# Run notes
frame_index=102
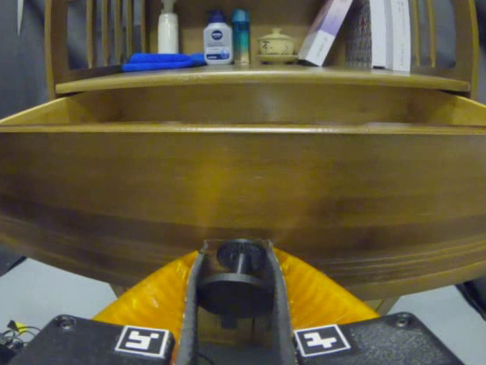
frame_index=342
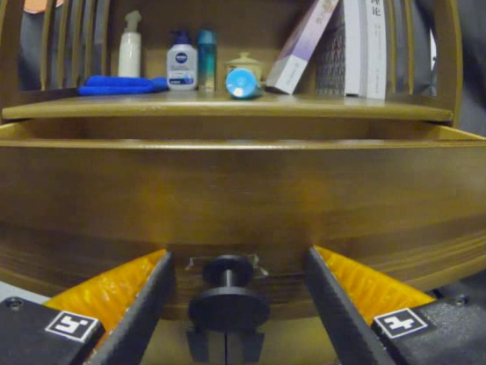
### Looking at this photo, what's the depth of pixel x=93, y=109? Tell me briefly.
234 mm.

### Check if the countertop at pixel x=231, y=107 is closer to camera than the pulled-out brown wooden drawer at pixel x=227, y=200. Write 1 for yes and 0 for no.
0

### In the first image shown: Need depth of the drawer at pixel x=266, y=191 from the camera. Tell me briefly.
It's 138 mm away.

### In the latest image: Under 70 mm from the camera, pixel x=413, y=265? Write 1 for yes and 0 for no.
0

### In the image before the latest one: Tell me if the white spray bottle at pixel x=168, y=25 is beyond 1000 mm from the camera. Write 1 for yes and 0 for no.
0

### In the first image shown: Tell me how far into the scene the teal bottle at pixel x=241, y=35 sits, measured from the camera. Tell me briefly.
501 mm from the camera.

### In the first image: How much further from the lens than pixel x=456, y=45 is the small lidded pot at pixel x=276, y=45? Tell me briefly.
It's 224 mm deeper.

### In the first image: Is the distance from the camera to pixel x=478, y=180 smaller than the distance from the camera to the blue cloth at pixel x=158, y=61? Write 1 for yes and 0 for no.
1

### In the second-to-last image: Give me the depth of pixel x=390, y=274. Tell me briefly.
Depth: 164 mm.

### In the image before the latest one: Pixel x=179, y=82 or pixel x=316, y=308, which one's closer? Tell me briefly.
Pixel x=316, y=308 is closer.

